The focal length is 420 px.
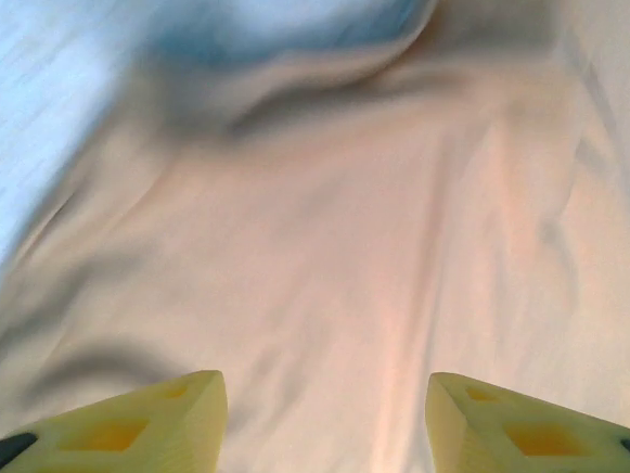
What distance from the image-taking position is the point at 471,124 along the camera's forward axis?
0.164 m

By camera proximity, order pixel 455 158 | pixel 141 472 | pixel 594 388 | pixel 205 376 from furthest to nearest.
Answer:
pixel 594 388, pixel 455 158, pixel 205 376, pixel 141 472

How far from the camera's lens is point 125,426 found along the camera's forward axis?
0.234 feet

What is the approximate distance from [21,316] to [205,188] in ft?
0.244

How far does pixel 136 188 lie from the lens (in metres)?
0.135

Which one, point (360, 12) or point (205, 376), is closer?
point (205, 376)

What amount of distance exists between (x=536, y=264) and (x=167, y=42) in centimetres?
18.8

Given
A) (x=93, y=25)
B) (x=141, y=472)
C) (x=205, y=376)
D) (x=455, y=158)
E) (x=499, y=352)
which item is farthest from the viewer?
(x=499, y=352)

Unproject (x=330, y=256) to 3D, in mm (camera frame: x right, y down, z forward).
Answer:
(6, 8, 168)

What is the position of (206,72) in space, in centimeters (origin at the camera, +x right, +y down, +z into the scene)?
(-3.3, -5.0, 12.8)

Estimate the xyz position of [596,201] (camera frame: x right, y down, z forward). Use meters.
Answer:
(0.138, -0.017, 0.203)

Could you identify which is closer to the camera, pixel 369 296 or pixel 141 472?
pixel 141 472

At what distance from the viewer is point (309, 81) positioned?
5.45 inches

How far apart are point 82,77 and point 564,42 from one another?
0.171 meters

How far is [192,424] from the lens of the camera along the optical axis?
0.073 metres

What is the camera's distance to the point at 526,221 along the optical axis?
7.63 inches

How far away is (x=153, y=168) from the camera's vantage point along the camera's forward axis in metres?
0.134

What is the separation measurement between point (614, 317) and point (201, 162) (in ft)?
0.830

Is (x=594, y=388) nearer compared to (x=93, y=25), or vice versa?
(x=93, y=25)

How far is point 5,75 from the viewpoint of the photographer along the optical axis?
113mm

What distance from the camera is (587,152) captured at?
18.8 centimetres

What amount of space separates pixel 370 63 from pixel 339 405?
15.4 cm

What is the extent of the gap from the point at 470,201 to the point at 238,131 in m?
0.102
